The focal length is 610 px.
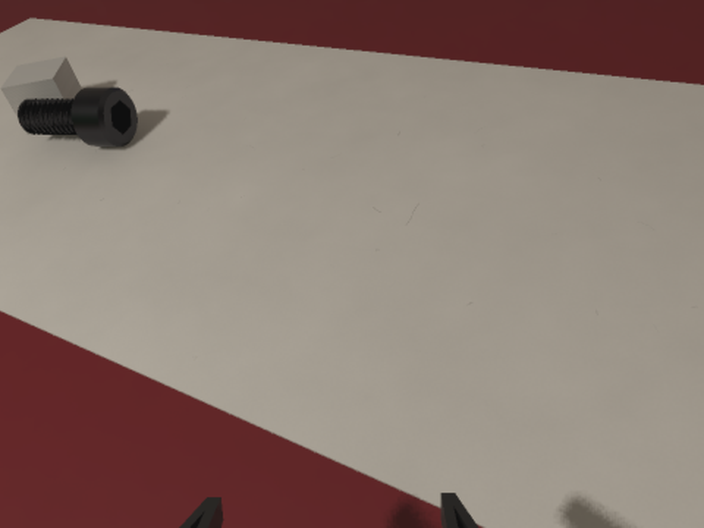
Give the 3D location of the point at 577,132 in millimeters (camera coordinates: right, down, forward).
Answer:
(104, -61, 280)

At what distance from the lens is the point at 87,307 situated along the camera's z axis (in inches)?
9.63

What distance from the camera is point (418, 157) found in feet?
0.94

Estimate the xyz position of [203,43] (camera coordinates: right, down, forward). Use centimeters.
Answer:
(-10.4, -15.4, 43.1)

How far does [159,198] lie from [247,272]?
0.08 metres

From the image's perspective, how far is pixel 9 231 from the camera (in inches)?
11.55

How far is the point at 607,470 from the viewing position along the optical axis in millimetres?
162

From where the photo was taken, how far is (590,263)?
0.717 feet

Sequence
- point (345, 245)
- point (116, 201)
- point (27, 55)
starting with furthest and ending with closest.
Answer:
point (27, 55), point (116, 201), point (345, 245)

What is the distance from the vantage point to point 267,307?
0.23 metres

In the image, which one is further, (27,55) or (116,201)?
(27,55)

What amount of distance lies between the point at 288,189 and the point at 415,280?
87mm

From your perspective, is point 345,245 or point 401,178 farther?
point 401,178

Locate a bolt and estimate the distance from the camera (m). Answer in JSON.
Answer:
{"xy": [84, 116], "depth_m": 0.318}

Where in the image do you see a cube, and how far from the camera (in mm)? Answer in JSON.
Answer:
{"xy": [41, 82], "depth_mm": 346}

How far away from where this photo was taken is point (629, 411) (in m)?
0.17

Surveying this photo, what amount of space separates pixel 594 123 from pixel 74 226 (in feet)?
0.81

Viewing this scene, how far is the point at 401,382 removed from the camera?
7.64 inches

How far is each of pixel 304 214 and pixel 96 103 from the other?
0.13m
